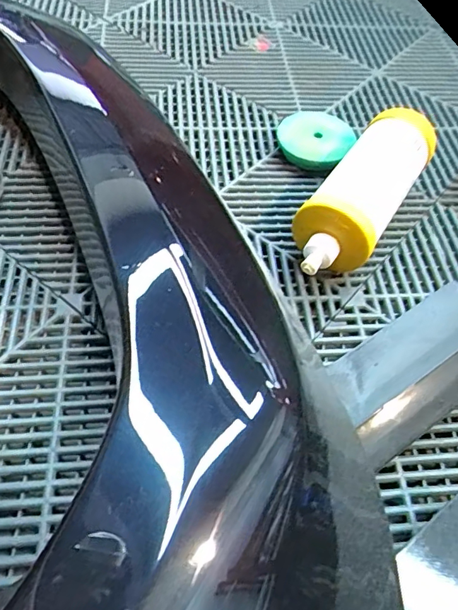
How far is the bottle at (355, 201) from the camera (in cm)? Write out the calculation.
Edge pixels: (415, 111), (306, 274)
Real span ~ 21.1 cm
Span in the image = sqrt((415 - 306)**2 + (274 - 111)**2) = 196 px
Focal length ~ 480 px
Depth = focal length * real span / span in the image = 480 * 21.1 / 196 = 51.7 cm
